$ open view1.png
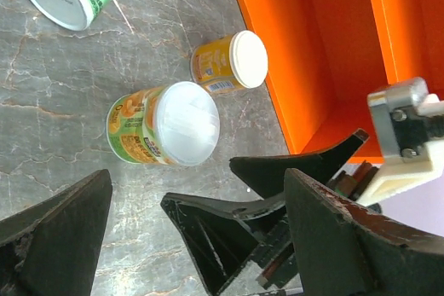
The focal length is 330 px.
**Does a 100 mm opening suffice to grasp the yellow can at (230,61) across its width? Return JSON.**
{"answer": true}

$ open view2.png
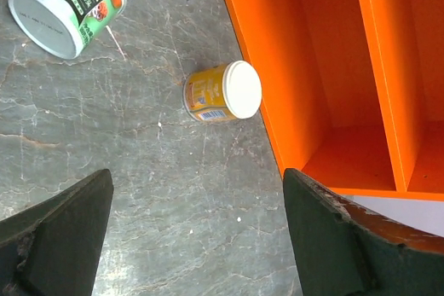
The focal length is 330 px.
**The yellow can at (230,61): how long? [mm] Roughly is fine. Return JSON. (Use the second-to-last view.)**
{"answer_mm": 94}

